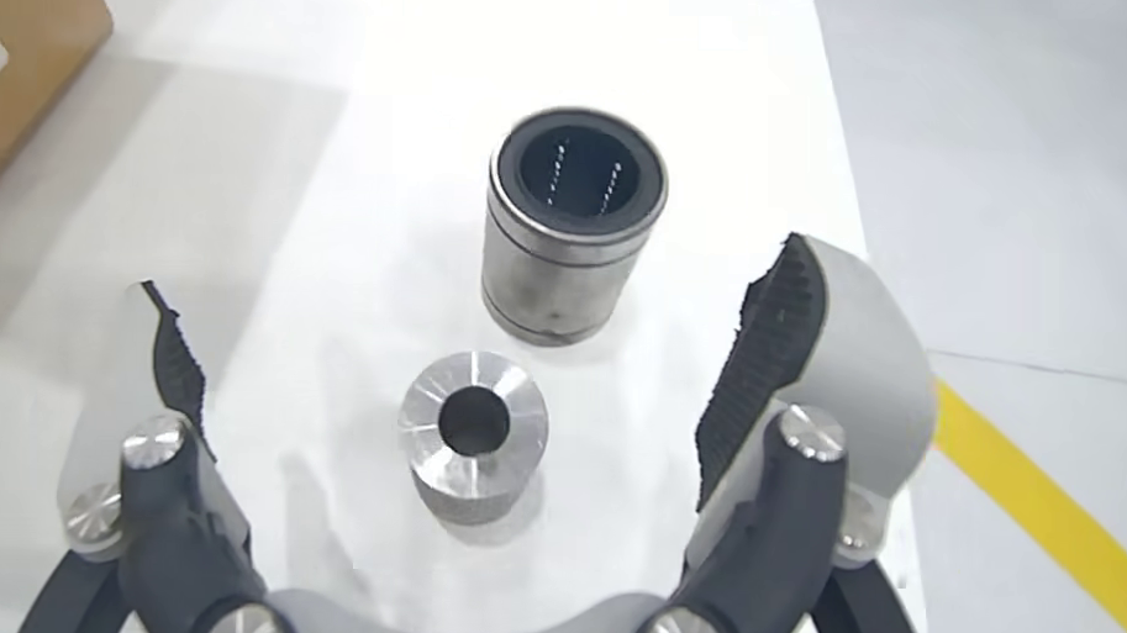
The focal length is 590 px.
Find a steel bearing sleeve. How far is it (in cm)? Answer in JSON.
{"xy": [575, 228], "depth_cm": 15.7}
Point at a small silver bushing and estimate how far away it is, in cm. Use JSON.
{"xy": [475, 422], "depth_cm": 15.5}
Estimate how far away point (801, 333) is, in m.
0.086
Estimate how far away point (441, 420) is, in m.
0.152
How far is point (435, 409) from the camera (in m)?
0.152
